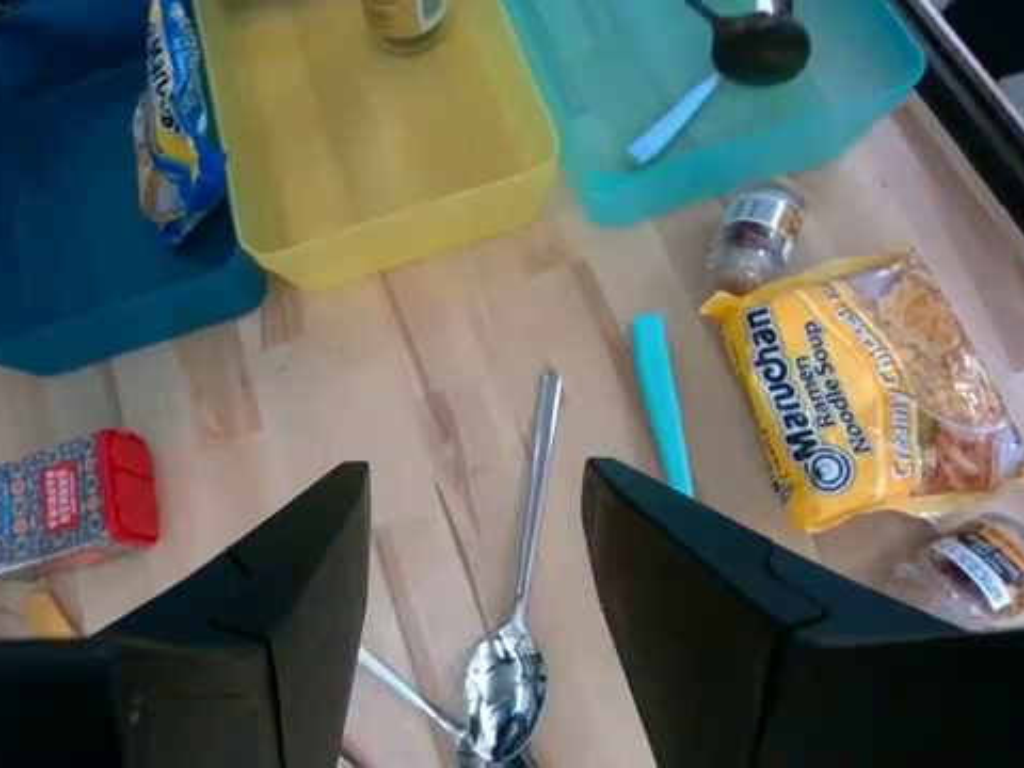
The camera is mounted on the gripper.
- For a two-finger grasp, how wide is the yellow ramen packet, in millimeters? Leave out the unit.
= 109
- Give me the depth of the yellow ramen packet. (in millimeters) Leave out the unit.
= 334
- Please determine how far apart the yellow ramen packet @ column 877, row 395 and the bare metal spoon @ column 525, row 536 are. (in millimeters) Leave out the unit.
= 187
